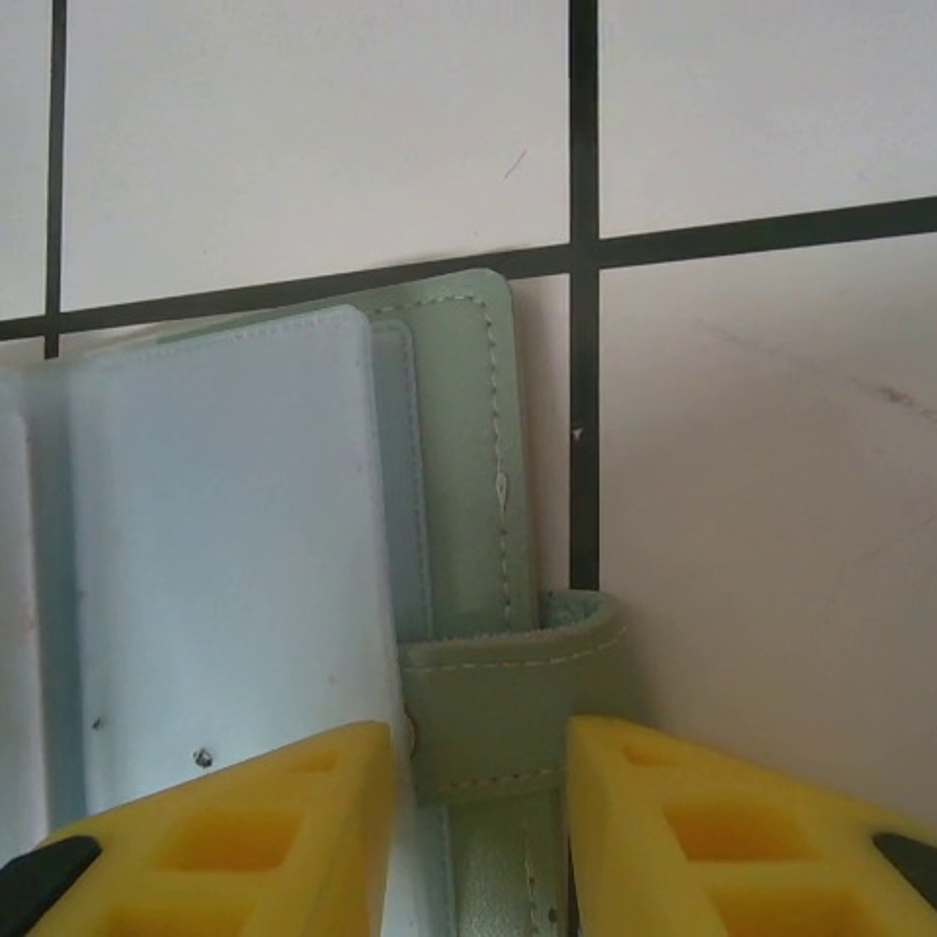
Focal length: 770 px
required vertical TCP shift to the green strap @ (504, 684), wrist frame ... 1 cm up
